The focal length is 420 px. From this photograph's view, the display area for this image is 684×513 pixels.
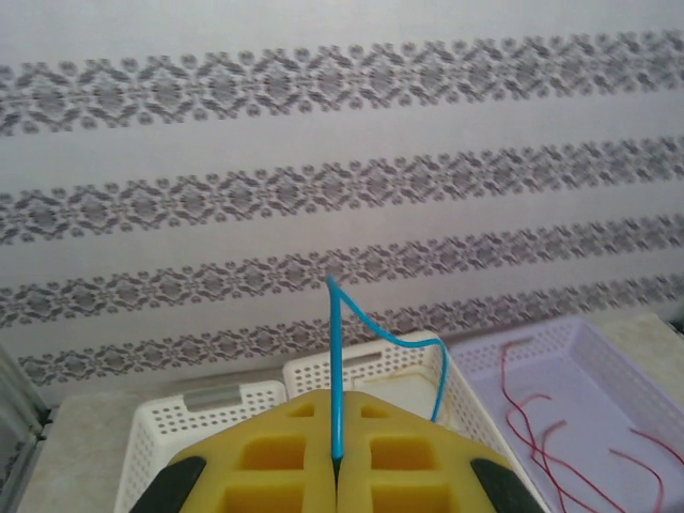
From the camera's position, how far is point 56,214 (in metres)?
0.51

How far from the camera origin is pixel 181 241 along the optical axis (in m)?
0.56

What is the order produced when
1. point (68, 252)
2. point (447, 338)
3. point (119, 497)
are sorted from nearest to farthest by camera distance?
point (119, 497) → point (68, 252) → point (447, 338)

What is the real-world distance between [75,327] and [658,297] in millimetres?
1018

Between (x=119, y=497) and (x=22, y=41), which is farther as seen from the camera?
(x=119, y=497)

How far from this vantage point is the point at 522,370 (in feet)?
2.35

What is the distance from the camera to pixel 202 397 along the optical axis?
0.60 metres

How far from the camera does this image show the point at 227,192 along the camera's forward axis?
0.53m

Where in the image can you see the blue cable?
(333,342)

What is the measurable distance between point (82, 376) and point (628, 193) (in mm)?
907

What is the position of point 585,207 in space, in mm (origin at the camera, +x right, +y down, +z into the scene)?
(384, -80, 639)

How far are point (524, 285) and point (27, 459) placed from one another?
33.23 inches

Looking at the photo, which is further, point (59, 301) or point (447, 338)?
point (447, 338)

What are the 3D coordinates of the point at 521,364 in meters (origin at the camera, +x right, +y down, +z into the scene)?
(0.320, 0.180, 0.719)

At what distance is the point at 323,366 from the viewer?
657 millimetres

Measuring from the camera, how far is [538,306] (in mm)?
753

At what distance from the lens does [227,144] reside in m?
0.50

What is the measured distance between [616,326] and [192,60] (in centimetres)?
84.7
